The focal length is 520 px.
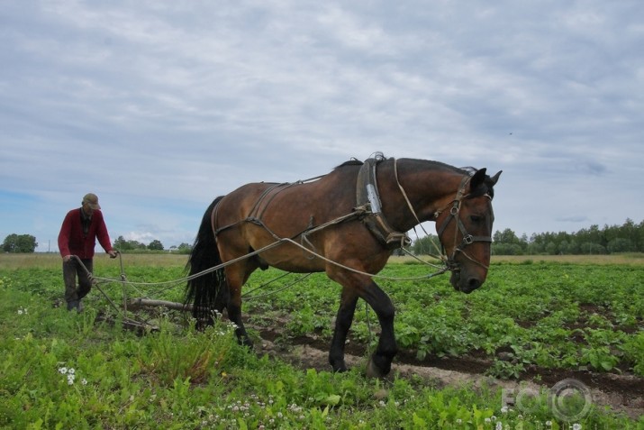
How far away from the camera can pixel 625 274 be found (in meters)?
23.0

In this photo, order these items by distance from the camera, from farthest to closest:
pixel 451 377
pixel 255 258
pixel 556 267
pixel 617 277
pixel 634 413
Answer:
1. pixel 556 267
2. pixel 617 277
3. pixel 255 258
4. pixel 451 377
5. pixel 634 413

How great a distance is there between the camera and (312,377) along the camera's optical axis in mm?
4207

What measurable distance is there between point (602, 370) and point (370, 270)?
2.79 metres

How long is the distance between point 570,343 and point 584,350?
0.61 m

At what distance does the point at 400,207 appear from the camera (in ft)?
16.0

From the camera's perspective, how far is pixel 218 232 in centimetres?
716

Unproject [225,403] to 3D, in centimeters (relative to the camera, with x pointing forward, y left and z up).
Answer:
(385, 71, -138)

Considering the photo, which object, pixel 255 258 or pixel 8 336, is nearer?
pixel 8 336

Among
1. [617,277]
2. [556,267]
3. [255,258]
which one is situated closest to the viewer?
[255,258]

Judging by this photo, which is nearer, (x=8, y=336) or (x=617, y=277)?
(x=8, y=336)

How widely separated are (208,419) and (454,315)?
578cm

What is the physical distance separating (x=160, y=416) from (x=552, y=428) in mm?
2617

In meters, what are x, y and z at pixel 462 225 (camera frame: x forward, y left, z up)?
(4.53, -1.22, -0.09)

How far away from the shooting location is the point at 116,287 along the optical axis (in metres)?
12.8

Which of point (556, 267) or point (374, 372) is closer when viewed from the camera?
point (374, 372)

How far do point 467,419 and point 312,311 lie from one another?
17.3 feet

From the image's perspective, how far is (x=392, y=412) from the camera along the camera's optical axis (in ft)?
12.0

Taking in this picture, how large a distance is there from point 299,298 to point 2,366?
23.1 feet

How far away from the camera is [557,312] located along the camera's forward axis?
9406 mm

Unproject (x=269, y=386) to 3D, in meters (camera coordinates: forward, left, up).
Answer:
(4.10, 0.41, -1.34)

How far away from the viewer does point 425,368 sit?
217 inches

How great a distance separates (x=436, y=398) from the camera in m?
3.58
